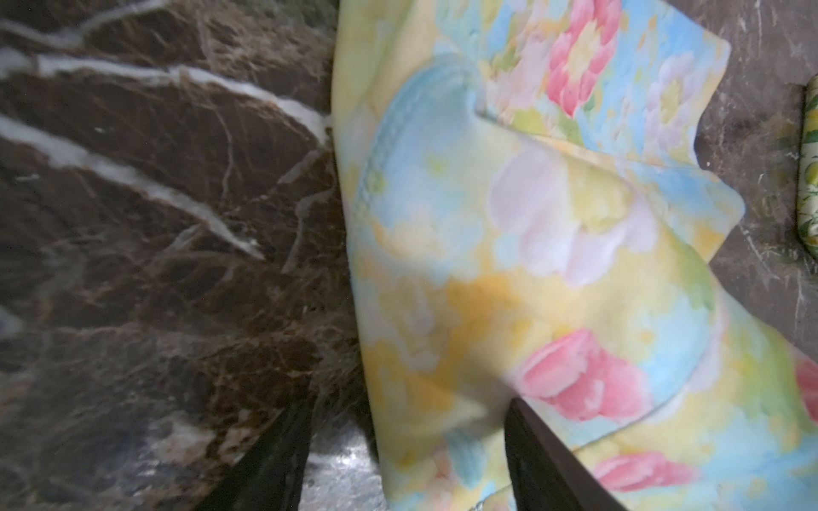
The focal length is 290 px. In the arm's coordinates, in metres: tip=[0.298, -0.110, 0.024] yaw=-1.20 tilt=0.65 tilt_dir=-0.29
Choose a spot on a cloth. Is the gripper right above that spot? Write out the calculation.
Cloth: at (515, 109)
Spot straight below the gripper: (403, 421)
Gap right in the picture ≈ 0.051 m
Gap up in the picture ≈ 0.107 m
Picture right, in the arm's axes = (cos(yaw), sin(yaw)) = (cos(-1.20), sin(-1.20)) = (0.362, -0.932)
Picture up, in the arm's axes = (-sin(yaw), cos(yaw)) = (0.932, 0.362)
Move = gap right × picture right + gap up × picture up = 0.051 × (0.362, -0.932) + 0.107 × (0.932, 0.362) = (0.118, -0.009) m
Target = tip + move = (0.298, -0.110) + (0.118, -0.009) = (0.416, -0.119) m
Length of the move = √(0.118² + (-0.009)²) = 0.118 m
Lined up (within 0.02 m)? 0.118 ≥ 0.02, so no
